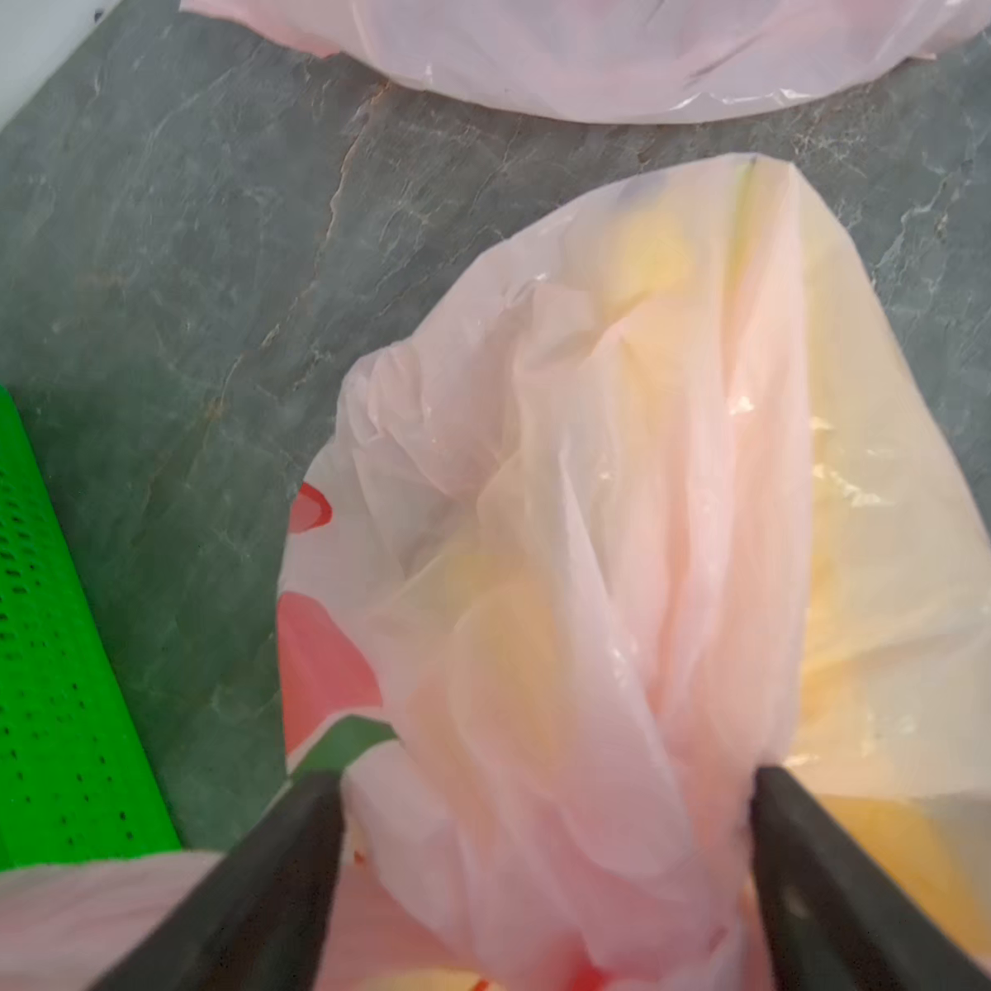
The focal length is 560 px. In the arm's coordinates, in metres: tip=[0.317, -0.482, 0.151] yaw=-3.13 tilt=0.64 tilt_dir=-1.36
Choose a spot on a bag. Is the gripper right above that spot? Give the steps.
Bag: pixel (576, 59)
Where the gripper would land: (579, 675)
Offset right in the image ≈ 0.005 m
Offset up in the image ≈ 0.229 m
Image right, in the arm's axes = (cos(yaw), sin(yaw)) = (cos(-3.13), sin(-3.13)) = (-1.000, -0.012)
Image up, in the arm's axes = (-sin(yaw), cos(yaw)) = (0.012, -1.000)
Move = offset right × image right + offset up × image up = 0.005 × (-1.000, -0.012) + 0.229 × (0.012, -1.000) = (-0.002, -0.229) m
Target = tip + move = (0.317, -0.482) + (-0.002, -0.229) = (0.315, -0.711) m
Length of the move = √((-0.002)² + (-0.229)²) = 0.229 m
Lined up (within 0.02 m)? 0.229 ≥ 0.02, so no
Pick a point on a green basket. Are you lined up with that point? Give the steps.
Green basket: pixel (26, 758)
Where the gripper would land: (579, 675)
Offset right in the image ≈ -0.188 m
Offset up in the image ≈ -0.021 m
Image right, in the arm's axes = (cos(yaw), sin(yaw)) = (cos(-3.13), sin(-3.13)) = (-1.000, -0.012)
Image up, in the arm's axes = (-sin(yaw), cos(yaw)) = (0.012, -1.000)
Move = offset right × image right + offset up × image up = -0.188 × (-1.000, -0.012) + (-0.021) × (0.012, -1.000) = (0.188, 0.023) m
Target = tip + move = (0.317, -0.482) + (0.188, 0.023) = (0.505, -0.459) m
Length of the move = √(0.188² + 0.023²) = 0.189 m
Lined up (within 0.02 m)? 0.189 ≥ 0.02, so no
